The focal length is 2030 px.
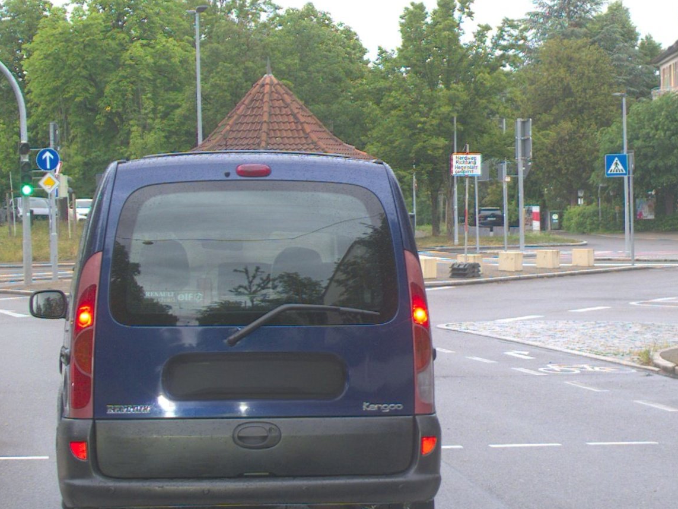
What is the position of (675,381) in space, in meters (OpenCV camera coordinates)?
(3.25, 1.21, 19.60)

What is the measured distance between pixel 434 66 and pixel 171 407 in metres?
68.1

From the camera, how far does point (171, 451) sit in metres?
7.97

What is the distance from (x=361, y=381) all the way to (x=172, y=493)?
2.83ft

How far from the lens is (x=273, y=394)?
806 centimetres

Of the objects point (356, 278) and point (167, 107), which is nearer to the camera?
point (356, 278)

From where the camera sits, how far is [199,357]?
7995mm

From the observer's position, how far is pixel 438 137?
7475 centimetres

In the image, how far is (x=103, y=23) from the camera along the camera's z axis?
7956cm

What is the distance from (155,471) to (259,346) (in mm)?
654

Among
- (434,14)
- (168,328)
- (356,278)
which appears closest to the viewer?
(168,328)

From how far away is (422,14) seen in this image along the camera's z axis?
247 ft

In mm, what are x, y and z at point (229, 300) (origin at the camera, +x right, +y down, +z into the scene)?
(-431, 181, 8061)

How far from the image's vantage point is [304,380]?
807cm

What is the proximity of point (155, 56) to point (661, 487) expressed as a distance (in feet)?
227

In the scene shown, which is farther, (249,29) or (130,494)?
(249,29)

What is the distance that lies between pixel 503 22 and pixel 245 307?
67.6 m

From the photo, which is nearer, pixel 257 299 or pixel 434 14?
pixel 257 299

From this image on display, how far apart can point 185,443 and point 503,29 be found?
222 ft

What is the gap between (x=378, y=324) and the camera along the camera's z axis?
8186mm

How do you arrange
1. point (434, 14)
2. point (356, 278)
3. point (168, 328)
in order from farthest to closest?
point (434, 14), point (356, 278), point (168, 328)

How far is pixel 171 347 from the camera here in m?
8.03

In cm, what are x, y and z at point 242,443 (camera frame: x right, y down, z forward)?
(-38, 74, 798)
